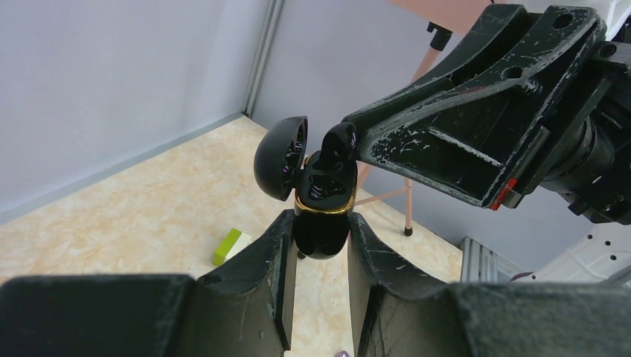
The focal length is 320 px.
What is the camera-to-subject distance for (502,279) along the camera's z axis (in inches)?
31.16

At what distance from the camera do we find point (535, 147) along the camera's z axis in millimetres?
160

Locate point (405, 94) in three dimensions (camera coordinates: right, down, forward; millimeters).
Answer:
(41, -40, 155)

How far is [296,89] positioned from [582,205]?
75.8 centimetres

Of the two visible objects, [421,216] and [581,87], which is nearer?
[581,87]

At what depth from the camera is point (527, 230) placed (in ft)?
2.627

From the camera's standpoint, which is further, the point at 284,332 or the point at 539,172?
the point at 539,172

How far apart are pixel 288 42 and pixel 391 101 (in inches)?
30.70

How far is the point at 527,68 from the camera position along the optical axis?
14.1cm

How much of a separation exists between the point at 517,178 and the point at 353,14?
0.702 metres

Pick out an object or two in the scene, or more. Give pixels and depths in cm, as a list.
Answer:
- green-and-purple block [230,246]: 54.3 cm
- glossy black charging case [321,223]: 11.6 cm
- all-black earbud [338,144]: 13.5 cm
- lid [280,158]: 11.1 cm

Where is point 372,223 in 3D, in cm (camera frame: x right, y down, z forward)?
(12.5, 10.8, 77.6)

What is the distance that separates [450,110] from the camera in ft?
0.486

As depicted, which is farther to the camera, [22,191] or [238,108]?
[238,108]

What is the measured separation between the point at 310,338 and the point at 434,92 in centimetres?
46.2

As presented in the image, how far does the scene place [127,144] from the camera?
0.646m

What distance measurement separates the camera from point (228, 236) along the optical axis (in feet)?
1.824

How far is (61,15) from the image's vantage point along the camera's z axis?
0.423 m
